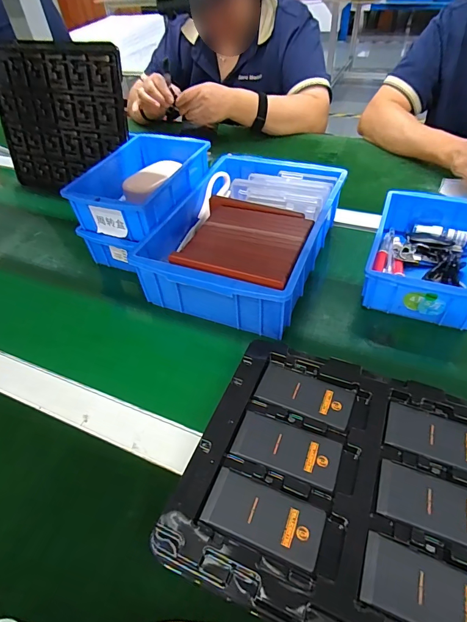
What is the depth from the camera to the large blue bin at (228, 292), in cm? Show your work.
Edge pixels: (139, 244), (303, 292)
True span across the line of sight ≈ 24.4 cm
Apparent span = √((303 − 139)² + (292 − 244)²) = 171 px
Focal length ≈ 370 px
Depth = focal length × true span ÷ apparent span = 370 × 24.4 ÷ 171 = 52.8 cm
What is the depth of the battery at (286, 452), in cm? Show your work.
Edge pixels: (238, 429), (338, 469)
True span across the line of sight ≈ 9.5 cm
Apparent span = √((338 − 238)² + (469 − 429)²) = 108 px
Depth = focal length × true span ÷ apparent span = 370 × 9.5 ÷ 108 = 32.5 cm
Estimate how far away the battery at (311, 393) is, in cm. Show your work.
Edge pixels: (261, 379), (350, 413)
True span across the line of sight ≈ 9.4 cm
Apparent span = √((350 − 261)² + (413 − 379)²) = 95 px
Depth = focal length × true span ÷ apparent span = 370 × 9.4 ÷ 95 = 36.6 cm
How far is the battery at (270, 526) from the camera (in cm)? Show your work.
Edge pixels: (209, 494), (320, 545)
True span across the line of sight ≈ 9.5 cm
Apparent span = √((320 − 209)² + (545 − 494)²) = 122 px
Depth = focal length × true span ÷ apparent span = 370 × 9.5 ÷ 122 = 28.8 cm
